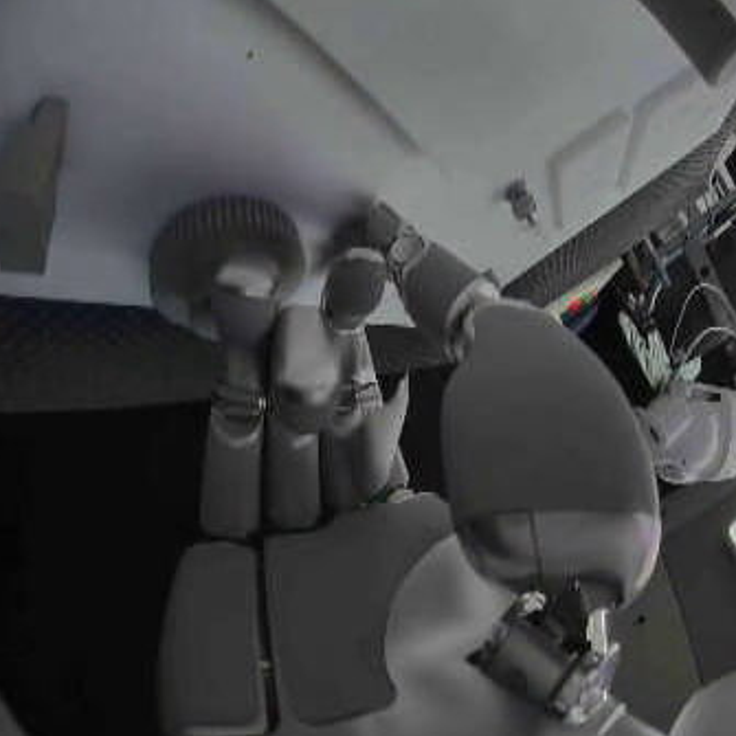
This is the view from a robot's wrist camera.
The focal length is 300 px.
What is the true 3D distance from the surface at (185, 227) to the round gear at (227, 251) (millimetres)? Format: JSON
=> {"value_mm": 16}
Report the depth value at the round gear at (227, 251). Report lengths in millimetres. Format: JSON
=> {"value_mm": 90}
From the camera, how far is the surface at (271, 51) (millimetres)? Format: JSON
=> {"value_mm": 52}
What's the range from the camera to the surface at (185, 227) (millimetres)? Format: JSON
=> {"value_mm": 82}
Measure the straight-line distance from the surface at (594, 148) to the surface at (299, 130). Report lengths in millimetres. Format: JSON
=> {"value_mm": 152}
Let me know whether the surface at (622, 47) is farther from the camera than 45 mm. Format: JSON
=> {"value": true}
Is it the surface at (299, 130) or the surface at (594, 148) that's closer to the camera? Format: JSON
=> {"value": "surface at (299, 130)"}
